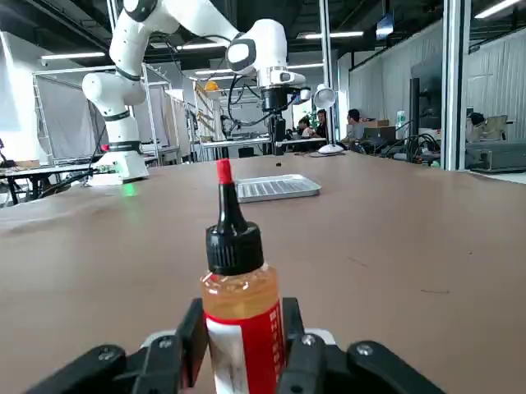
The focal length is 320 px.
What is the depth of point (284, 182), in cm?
83.7
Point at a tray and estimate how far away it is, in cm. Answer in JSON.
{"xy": [292, 189], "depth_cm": 72.3}
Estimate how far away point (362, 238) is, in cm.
39.5
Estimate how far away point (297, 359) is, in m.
0.095
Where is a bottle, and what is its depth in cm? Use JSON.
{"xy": [242, 307], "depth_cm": 11.4}
